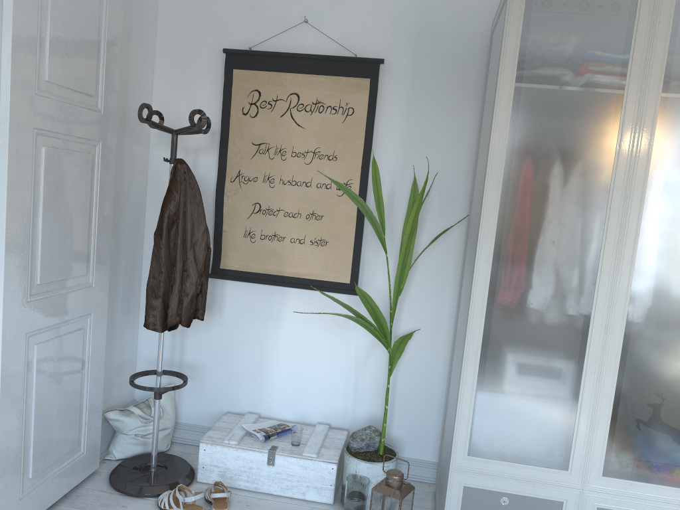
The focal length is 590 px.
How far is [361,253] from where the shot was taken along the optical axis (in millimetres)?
2911

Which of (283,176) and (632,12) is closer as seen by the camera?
(283,176)

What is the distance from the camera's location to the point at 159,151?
9.88ft

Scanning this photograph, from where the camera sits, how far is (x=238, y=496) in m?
2.61

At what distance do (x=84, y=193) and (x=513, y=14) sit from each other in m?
1.74

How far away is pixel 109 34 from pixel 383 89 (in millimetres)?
1224

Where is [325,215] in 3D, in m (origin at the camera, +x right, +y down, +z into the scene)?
(-0.07, -0.25, 2.89)

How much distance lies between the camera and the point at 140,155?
293cm

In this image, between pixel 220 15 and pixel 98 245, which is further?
pixel 220 15

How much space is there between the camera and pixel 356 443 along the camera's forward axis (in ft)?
8.55

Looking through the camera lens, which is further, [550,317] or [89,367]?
[550,317]

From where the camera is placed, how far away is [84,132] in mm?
2294

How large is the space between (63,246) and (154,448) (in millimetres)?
1027

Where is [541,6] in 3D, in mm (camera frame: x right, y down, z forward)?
(1698, -2186, 4960)

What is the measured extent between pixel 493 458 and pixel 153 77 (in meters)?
3.45

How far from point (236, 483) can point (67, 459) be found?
72 centimetres

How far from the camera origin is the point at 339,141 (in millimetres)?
2840

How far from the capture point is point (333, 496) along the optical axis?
2.62 metres

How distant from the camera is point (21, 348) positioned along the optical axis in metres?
2.07

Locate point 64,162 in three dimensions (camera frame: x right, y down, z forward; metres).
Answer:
(-1.03, -0.39, 2.19)

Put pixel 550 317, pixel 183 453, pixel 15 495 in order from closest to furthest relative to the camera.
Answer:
1. pixel 15 495
2. pixel 183 453
3. pixel 550 317

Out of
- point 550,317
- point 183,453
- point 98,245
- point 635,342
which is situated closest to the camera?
point 98,245

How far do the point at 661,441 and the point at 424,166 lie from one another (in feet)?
7.57
